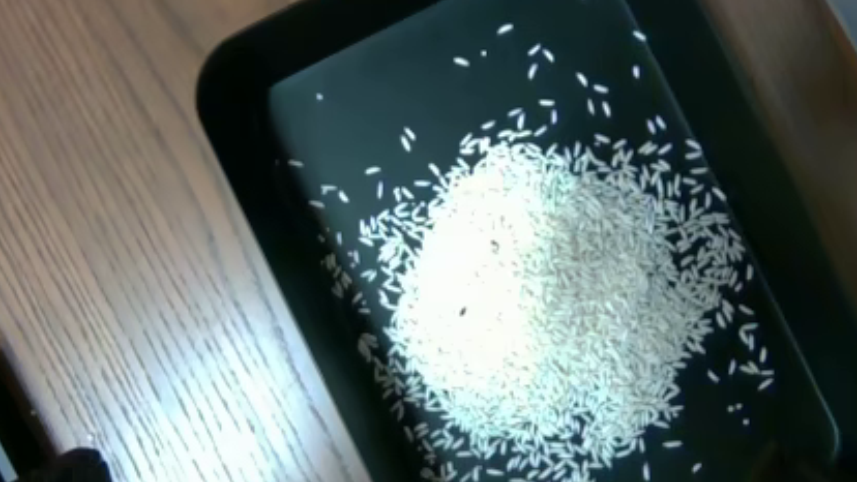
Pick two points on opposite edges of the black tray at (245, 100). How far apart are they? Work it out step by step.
Physical span ≈ 19.8 cm
Opposite edges: (336, 400), (786, 176)
Apparent span = √((786 - 336)² + (400 - 176)²) = 503 px
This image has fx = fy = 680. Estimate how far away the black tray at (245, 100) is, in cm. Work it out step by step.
Distance from the camera = focal length · physical span / apparent span = 680 · 19.8 / 503 = 26.8 cm
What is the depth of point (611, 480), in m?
0.281
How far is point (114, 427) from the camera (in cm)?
29.6
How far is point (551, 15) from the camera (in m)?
0.282
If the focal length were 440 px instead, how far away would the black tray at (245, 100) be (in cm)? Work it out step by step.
Distance from the camera = focal length · physical span / apparent span = 440 · 19.8 / 503 = 17.3 cm
